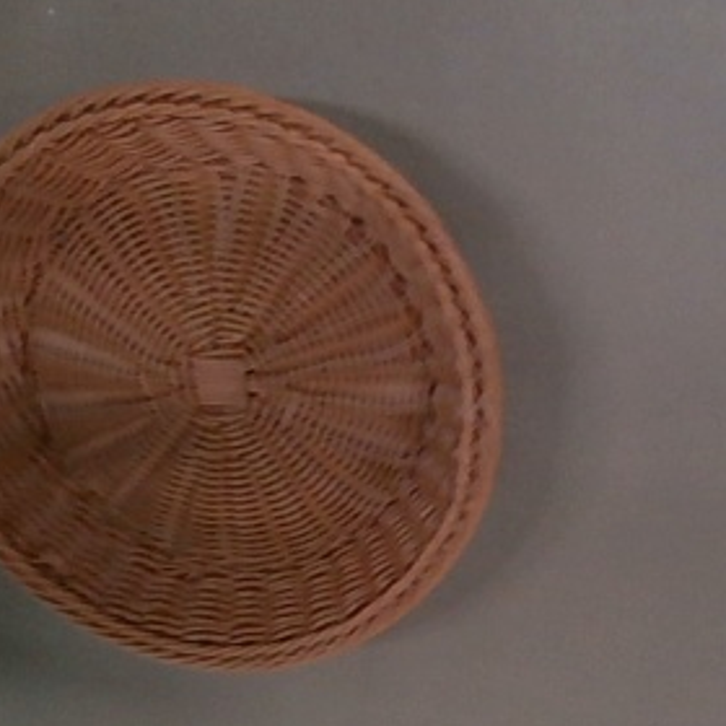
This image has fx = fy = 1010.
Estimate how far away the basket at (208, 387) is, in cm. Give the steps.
Actual size ~ 28.7 cm
Opposite edges: (41, 116), (370, 633)
Apparent size = sqrt((370 - 41)**2 + (633 - 116)**2) = 613 px
Distance = focal length * actual size / apparent size = 1010 * 28.7 / 613 = 47.3 cm
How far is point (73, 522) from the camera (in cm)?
54.5
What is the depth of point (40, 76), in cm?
49.5
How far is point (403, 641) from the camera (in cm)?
57.1
